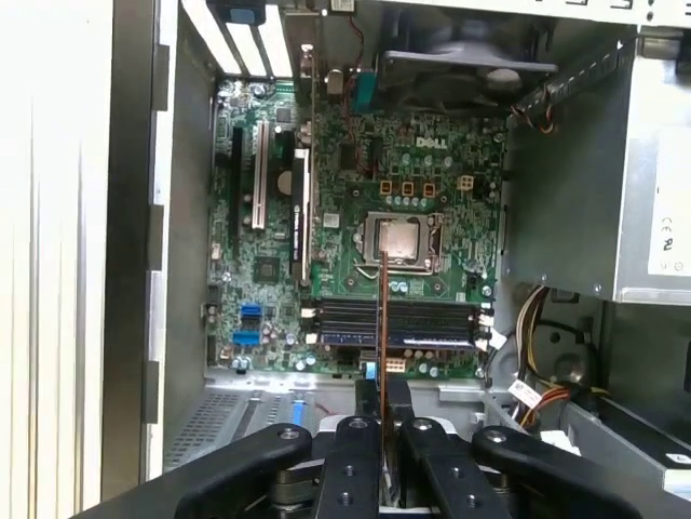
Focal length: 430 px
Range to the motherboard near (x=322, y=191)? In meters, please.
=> 0.362 m.
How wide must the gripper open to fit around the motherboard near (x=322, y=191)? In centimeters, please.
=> 24.7 cm.
